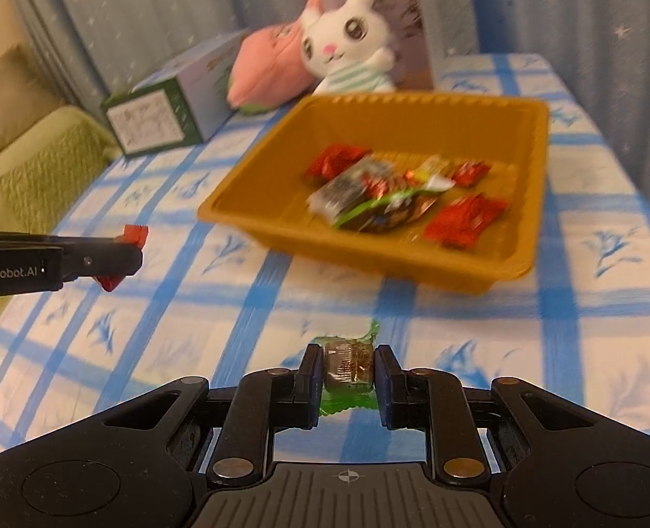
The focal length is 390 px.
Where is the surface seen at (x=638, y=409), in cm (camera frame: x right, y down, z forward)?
(19.2, 9.2, 17.4)

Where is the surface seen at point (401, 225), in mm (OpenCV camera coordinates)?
(66, -34, 338)

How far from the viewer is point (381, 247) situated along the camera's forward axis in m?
0.247

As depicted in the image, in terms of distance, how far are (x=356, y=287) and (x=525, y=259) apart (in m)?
0.142

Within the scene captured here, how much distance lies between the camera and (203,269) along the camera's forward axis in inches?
15.19

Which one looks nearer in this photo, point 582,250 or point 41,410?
point 582,250

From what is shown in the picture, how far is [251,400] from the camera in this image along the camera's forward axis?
8.1cm

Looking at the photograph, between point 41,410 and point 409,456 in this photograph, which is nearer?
point 409,456

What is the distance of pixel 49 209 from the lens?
1080mm

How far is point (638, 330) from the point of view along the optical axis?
20.8 centimetres

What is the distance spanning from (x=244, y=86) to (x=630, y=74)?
0.651 m

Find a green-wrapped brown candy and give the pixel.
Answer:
(347, 364)

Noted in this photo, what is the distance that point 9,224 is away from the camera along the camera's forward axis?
1.055m

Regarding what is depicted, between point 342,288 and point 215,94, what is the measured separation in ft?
1.534

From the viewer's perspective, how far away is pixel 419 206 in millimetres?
329

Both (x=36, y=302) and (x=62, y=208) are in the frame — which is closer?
(x=36, y=302)

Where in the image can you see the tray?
(270, 227)

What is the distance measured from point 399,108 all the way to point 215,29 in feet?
2.278

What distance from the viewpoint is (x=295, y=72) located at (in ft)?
1.827
